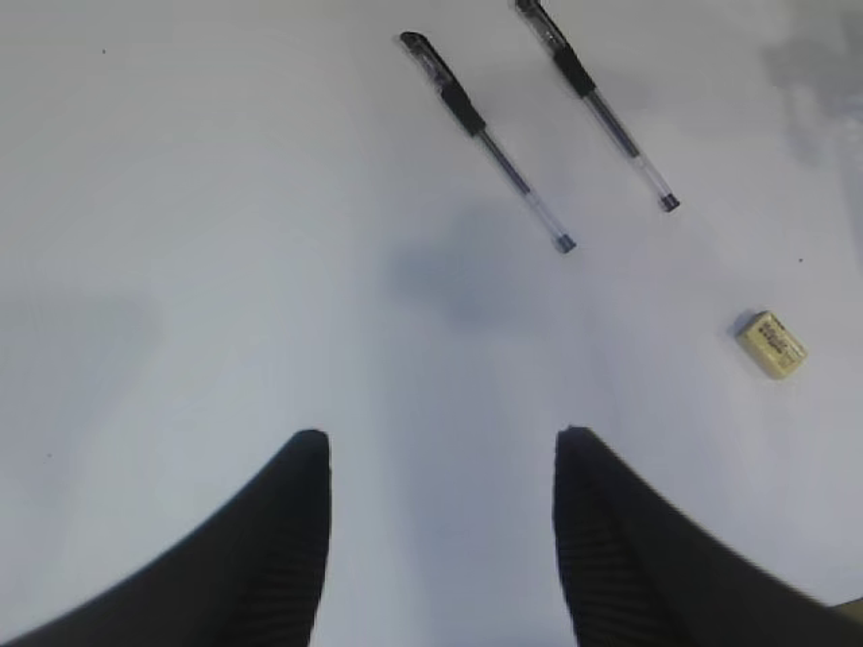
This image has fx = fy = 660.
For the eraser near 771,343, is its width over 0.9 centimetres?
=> yes
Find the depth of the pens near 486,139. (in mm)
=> Close to 367 millimetres.
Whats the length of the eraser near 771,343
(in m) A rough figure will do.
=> Looks like 0.04 metres.
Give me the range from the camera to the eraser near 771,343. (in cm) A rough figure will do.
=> Roughly 37 centimetres from the viewpoint.
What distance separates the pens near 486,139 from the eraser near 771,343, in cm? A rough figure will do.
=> I'd say 19 centimetres.
